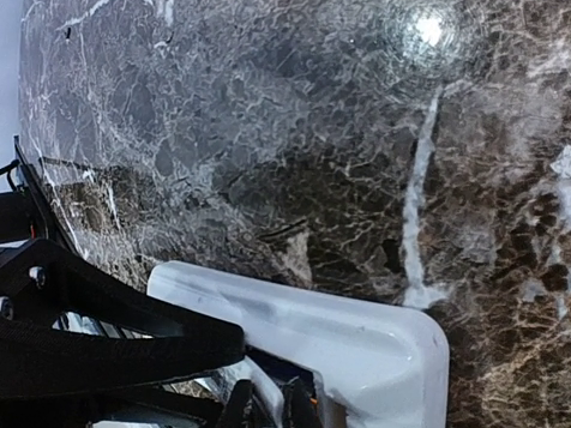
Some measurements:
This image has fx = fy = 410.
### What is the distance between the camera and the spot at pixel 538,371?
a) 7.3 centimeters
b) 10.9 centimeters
a

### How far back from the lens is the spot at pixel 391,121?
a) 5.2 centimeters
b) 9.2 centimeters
b

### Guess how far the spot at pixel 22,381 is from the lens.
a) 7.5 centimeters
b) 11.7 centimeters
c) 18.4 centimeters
a

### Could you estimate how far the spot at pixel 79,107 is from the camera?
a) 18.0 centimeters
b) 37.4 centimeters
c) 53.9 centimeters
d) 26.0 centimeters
d

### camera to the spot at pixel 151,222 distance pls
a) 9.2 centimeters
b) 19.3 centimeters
b

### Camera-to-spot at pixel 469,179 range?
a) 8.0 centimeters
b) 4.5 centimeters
a

